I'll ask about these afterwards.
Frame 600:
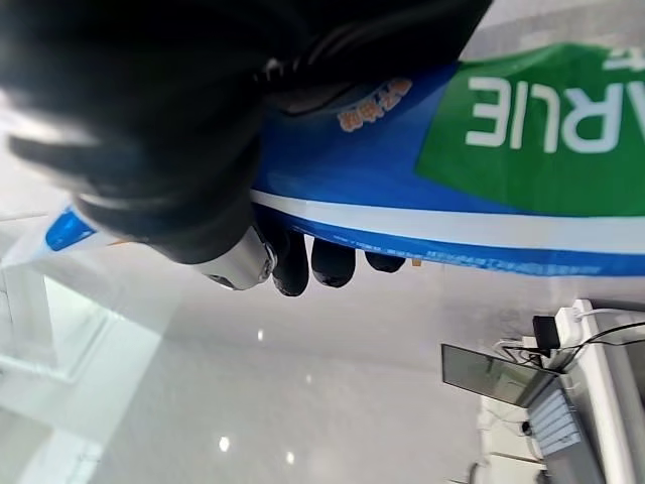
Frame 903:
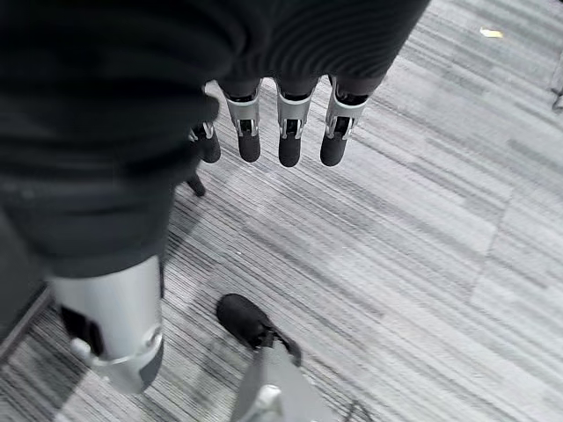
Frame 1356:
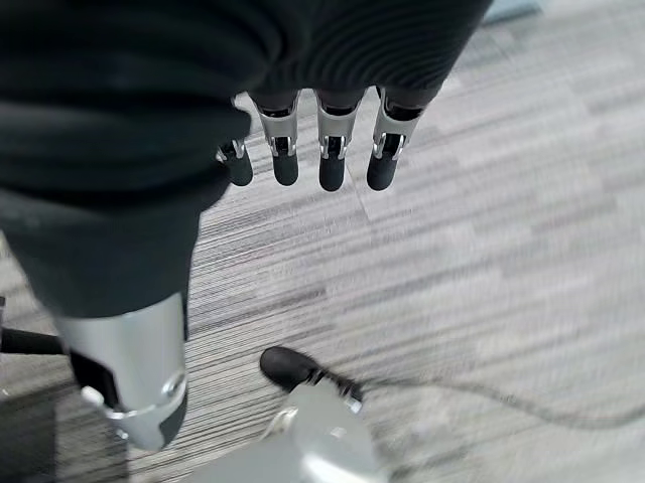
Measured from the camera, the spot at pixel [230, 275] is 69 centimeters away.
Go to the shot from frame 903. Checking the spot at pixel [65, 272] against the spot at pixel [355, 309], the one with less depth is the spot at pixel [65, 272].
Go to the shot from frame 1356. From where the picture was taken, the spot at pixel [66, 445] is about 61 centimeters away.
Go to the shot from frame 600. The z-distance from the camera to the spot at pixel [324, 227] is 10 centimeters.
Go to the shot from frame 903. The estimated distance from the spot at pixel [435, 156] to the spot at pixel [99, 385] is 84 centimeters.
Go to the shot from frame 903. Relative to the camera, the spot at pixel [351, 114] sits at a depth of 13 centimeters.
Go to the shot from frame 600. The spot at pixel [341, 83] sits 9 centimeters from the camera.
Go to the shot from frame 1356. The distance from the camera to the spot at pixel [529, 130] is 72 centimeters.
